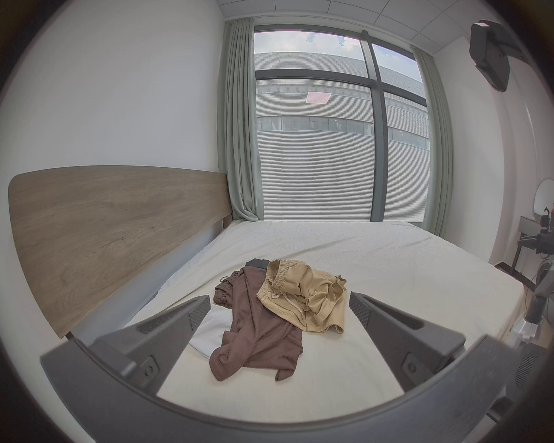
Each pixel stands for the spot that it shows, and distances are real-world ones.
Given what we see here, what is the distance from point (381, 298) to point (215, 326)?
1.830ft

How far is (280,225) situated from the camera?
1363 millimetres

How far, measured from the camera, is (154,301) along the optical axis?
403 mm

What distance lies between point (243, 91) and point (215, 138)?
0.550 meters

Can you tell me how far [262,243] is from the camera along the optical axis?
94.7 cm

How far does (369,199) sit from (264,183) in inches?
47.94

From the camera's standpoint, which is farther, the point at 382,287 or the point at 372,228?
the point at 372,228

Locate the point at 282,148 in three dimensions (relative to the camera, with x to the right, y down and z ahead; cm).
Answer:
(6.0, -74.6, 143.8)

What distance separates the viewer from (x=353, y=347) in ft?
0.963

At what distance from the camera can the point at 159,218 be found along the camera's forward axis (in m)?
0.559

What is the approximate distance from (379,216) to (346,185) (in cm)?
52.1

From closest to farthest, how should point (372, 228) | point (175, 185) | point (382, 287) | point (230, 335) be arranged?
point (230, 335) < point (382, 287) < point (175, 185) < point (372, 228)

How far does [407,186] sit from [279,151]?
1.543 meters

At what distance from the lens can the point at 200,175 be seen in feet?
3.010

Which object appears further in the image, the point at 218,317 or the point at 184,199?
the point at 184,199

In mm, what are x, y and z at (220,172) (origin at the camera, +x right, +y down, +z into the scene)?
(-495, -432, 1242)

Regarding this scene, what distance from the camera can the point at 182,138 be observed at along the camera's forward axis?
0.751 meters

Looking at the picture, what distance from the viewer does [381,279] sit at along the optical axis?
548 millimetres

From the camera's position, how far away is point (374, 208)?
1549 mm

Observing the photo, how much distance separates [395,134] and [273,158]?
1.426 metres

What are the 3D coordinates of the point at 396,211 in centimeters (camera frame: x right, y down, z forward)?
(139.5, -11.7, 146.1)

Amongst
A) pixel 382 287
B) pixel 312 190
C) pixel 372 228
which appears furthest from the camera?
pixel 312 190
